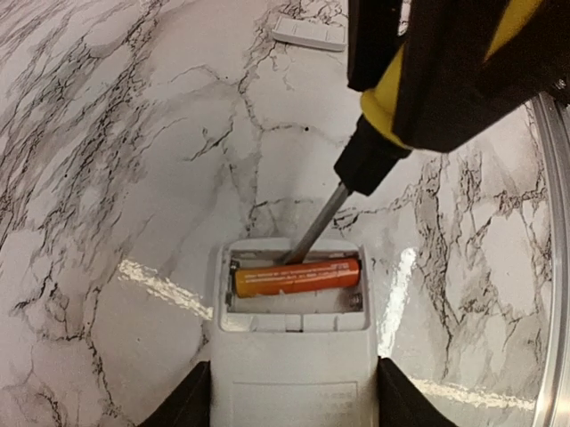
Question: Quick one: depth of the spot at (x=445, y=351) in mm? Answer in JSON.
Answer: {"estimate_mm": 106}

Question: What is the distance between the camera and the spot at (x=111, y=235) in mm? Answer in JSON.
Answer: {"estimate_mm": 114}

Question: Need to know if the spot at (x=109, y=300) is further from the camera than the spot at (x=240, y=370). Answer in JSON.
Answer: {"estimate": true}

